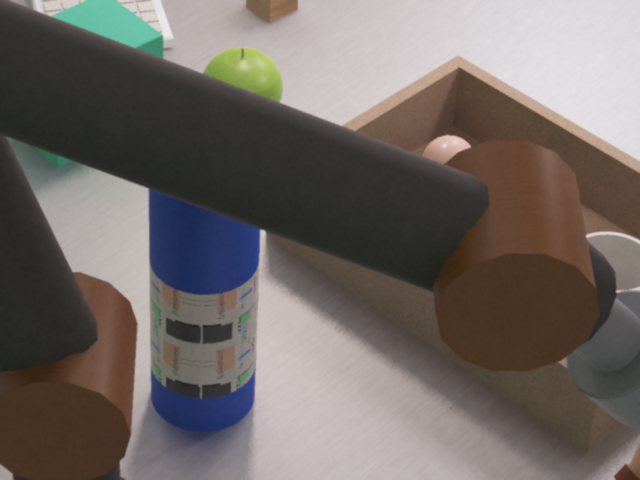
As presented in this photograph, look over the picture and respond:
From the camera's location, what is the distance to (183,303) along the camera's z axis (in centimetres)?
164.6

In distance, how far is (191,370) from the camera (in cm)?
169.2

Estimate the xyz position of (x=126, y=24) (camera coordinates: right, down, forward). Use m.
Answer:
(-0.185, -0.206, 2.000)

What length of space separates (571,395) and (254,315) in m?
0.27

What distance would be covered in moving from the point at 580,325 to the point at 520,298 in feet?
0.15

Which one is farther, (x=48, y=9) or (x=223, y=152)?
(x=48, y=9)

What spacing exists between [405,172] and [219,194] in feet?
0.39

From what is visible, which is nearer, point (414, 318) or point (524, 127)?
point (414, 318)

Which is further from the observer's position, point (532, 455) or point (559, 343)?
point (532, 455)

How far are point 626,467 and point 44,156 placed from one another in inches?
28.18

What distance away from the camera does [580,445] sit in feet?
5.72

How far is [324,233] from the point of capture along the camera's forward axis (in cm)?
132.0

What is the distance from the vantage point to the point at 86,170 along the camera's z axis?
6.524 feet

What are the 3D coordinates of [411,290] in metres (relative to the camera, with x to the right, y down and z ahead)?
(0.079, 0.044, 1.811)

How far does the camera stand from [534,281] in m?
1.31

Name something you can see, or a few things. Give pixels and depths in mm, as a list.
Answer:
- bottle (201,314): 1650 mm

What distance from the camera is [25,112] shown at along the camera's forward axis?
50.34 inches

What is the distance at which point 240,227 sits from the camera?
1605mm
